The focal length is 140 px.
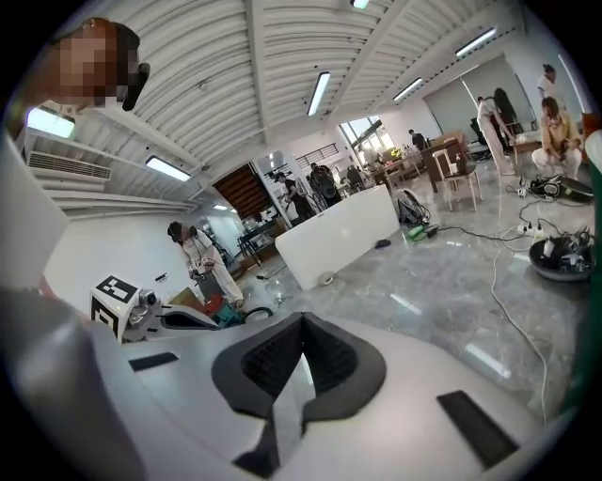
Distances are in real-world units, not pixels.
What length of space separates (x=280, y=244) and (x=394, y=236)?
4.260 ft

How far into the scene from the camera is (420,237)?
3.882 ft

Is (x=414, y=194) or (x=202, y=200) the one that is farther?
(x=202, y=200)

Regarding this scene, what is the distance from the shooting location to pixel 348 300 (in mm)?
1038

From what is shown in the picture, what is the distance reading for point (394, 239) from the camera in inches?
57.04

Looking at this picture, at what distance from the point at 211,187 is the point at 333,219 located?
165.80 inches

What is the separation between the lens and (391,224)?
5.120ft

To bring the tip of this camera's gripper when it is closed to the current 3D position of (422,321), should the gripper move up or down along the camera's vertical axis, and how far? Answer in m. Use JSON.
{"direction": "down", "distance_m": 0.362}

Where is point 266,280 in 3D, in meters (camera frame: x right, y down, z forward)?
(-0.607, 0.638, 2.349)

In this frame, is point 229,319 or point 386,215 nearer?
point 229,319

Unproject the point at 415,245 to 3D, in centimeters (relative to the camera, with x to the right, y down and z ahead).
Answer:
(106.9, 2.4, 114.3)

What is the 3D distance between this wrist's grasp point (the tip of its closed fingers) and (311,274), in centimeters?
136.3

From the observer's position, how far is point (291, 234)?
1.459 meters

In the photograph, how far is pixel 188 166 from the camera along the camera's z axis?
7.980 feet

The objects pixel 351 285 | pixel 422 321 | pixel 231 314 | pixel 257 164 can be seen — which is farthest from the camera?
pixel 257 164

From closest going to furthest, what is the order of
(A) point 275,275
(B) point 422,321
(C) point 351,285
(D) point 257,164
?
(B) point 422,321 < (C) point 351,285 < (A) point 275,275 < (D) point 257,164

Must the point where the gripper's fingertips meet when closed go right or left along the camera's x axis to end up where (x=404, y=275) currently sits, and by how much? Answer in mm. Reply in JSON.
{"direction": "right", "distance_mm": 777}

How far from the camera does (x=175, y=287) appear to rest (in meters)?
2.273

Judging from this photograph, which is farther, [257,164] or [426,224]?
[257,164]

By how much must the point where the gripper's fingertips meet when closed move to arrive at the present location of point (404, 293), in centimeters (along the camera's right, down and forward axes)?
(68.3, 28.0, 68.5)

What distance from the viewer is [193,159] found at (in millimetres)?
2225

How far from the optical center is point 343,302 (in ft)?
3.397

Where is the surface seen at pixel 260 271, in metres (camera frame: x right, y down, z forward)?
(-0.943, 0.626, 3.085)

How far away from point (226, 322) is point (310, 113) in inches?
156.71

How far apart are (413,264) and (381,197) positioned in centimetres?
87.3

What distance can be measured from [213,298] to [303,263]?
3.434ft

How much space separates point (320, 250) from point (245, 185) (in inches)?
166.95
